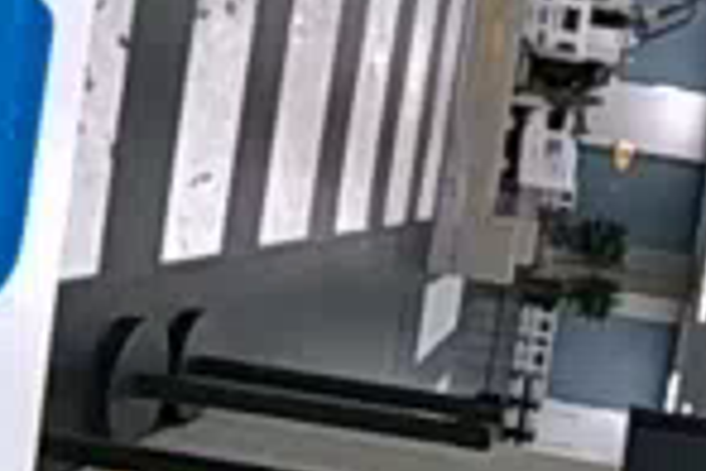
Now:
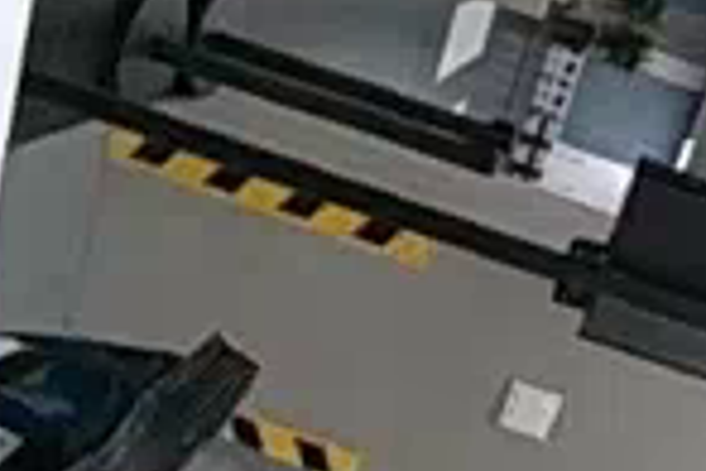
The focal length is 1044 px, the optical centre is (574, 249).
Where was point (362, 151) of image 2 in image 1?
[354, 449]
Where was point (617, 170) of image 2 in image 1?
[609, 418]
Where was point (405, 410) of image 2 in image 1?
out of view
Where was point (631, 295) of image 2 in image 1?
out of view
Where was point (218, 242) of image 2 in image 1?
out of view
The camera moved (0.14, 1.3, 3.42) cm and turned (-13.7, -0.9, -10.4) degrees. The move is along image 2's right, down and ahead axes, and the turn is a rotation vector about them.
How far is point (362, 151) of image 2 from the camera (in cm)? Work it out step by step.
Same point in image 1: (354, 449)
Lens distortion: small
Without the rotation = (354, 449) rotated by (13.7, 0.9, 10.4) degrees = (364, 157)
Disparity in y = 157 - 151 = 6 px, too small to triangulate
Depth by eye: about 256.4 cm
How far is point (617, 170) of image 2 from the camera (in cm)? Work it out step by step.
Same point in image 1: (609, 418)
Lens distortion: small
Without the rotation = (609, 418) rotated by (13.7, 0.9, 10.4) degrees = (617, 173)
Disparity in y = 173 - 170 = 3 px, too small to triangulate
Depth by eye: about 1149.9 cm
